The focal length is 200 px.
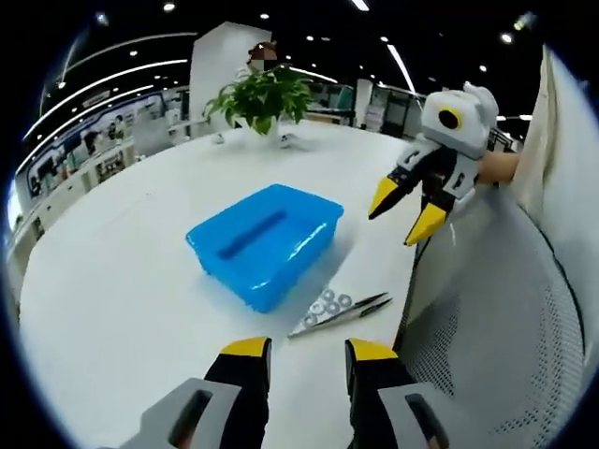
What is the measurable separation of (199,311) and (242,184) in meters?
0.311

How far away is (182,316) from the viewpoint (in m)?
0.171

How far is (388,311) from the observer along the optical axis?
0.199m

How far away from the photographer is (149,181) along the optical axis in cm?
43.2

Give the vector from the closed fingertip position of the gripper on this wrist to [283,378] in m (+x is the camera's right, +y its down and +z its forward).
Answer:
(-0.027, 0.058, 0.026)

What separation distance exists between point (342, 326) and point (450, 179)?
189 millimetres

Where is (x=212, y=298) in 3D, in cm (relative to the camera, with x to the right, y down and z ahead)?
(-10.8, 6.1, 19.5)

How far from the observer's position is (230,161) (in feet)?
1.776

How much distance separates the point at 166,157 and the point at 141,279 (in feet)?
2.379

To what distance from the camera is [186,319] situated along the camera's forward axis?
0.557 feet

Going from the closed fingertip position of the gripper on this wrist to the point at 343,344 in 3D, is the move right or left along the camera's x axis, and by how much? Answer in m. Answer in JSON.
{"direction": "right", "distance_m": 0.028}

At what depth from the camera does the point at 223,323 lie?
0.175m

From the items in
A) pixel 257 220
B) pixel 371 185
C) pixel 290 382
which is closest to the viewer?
pixel 290 382

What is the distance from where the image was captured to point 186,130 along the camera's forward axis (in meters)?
2.280

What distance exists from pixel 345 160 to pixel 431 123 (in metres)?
0.483

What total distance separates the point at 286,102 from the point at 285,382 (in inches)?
27.59

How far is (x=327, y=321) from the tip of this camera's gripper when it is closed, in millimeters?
76

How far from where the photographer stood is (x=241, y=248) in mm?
254

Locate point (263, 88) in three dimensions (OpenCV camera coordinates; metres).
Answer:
(-0.149, -0.499, 0.473)

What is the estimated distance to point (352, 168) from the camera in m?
0.550

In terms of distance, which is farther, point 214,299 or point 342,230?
point 342,230

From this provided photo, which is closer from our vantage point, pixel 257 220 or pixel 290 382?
pixel 290 382

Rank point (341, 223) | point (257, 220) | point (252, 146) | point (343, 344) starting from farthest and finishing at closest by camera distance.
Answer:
1. point (252, 146)
2. point (341, 223)
3. point (257, 220)
4. point (343, 344)

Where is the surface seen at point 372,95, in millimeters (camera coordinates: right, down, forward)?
(1668, -3997, 4013)

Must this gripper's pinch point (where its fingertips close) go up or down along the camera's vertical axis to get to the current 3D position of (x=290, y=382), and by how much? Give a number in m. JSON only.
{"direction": "down", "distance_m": 0.060}

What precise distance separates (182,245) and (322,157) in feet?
1.687
